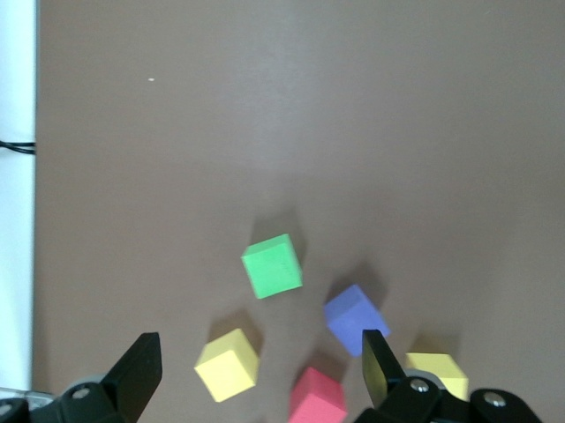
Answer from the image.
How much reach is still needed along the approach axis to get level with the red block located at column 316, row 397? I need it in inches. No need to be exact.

Roughly 11 in.

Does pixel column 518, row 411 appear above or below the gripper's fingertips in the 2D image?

Below.

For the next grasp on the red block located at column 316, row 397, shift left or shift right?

Right.

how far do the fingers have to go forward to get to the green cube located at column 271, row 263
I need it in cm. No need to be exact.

Roughly 27 cm.

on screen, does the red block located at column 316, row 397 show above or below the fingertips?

Below.

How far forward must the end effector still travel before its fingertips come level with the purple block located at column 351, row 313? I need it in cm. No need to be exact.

Roughly 27 cm.

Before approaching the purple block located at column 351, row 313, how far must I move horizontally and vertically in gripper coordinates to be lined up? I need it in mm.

101 mm right, 104 mm down.

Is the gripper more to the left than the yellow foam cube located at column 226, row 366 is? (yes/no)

No.

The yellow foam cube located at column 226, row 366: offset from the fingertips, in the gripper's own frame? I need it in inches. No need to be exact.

3 in left, 7 in down, 11 in forward.

